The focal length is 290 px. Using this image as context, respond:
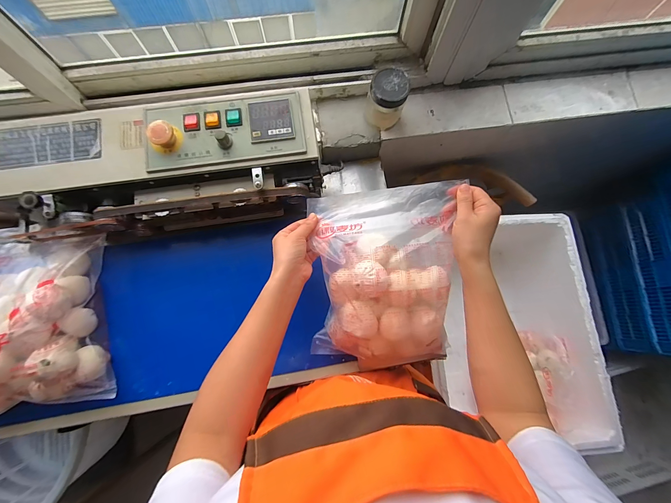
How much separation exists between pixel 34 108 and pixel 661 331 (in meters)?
1.872

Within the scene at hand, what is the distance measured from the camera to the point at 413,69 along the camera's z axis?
0.676 meters

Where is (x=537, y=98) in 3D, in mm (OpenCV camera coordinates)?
(493, -374, 701)

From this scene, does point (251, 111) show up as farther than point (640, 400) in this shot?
No

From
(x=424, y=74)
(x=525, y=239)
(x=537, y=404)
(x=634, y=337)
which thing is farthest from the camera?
(x=634, y=337)

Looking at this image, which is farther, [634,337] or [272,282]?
[634,337]

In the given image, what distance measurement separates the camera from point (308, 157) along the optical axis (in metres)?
0.459

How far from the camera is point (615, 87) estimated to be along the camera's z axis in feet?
2.280

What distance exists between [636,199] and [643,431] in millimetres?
914

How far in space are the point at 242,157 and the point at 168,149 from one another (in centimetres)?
11.4

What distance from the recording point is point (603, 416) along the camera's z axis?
67.6cm

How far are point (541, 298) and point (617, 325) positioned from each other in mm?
587

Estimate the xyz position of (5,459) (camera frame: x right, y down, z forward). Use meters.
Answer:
(-0.875, 0.554, 0.763)

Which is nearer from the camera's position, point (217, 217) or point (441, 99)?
point (217, 217)

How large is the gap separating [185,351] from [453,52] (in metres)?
0.840

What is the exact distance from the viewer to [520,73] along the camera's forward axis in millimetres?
687

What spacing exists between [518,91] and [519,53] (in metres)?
0.081

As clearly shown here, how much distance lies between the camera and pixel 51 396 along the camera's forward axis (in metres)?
0.415

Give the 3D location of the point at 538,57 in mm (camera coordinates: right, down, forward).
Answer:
(464, -443, 656)

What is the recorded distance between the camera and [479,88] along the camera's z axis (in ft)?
2.317

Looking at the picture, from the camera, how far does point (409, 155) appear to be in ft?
2.517

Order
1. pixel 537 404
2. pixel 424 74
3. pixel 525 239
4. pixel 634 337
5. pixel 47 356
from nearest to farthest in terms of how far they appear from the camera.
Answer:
pixel 537 404, pixel 47 356, pixel 424 74, pixel 525 239, pixel 634 337

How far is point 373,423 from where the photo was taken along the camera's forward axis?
0.254 metres
